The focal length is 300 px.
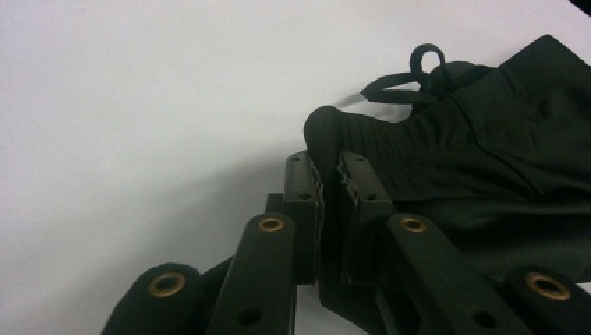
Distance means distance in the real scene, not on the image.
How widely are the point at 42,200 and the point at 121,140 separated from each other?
44mm

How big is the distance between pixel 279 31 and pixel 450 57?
0.166 metres

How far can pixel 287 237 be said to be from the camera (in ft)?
0.220

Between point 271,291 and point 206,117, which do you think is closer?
point 271,291

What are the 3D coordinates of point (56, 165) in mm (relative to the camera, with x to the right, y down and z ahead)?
(-115, -1, 144)

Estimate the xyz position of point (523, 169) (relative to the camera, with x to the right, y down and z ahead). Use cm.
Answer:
(14.0, 0.1, 18.4)

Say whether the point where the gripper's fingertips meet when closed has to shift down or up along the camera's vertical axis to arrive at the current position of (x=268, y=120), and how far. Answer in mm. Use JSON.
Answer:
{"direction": "up", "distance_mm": 37}

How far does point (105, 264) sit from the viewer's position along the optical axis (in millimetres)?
129

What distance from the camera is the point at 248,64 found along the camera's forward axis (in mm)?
208

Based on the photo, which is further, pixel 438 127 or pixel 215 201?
pixel 438 127

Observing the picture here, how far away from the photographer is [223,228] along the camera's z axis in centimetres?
15.0

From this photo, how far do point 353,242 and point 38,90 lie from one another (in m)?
0.182

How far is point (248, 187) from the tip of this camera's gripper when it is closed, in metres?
0.061

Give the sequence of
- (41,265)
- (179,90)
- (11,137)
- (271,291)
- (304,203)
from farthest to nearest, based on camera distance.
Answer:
(179,90), (11,137), (41,265), (304,203), (271,291)

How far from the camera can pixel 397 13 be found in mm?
298

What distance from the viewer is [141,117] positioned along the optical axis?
0.168 m

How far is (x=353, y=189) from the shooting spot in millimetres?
86

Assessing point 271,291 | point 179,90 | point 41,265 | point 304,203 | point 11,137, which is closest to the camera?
point 271,291

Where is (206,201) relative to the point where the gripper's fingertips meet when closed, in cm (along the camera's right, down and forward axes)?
(-5.5, 1.0, 4.1)

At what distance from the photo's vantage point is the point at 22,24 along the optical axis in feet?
0.582

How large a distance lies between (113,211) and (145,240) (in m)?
0.021

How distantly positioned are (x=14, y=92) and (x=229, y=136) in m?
0.111

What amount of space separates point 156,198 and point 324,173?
0.088m

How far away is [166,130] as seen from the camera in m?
0.168

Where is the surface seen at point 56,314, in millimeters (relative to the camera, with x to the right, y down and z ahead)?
(-93, 57, 117)

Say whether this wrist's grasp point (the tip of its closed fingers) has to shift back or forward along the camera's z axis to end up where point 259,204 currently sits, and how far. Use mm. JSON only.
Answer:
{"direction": "forward", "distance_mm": 47}

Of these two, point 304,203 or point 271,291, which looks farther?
point 304,203
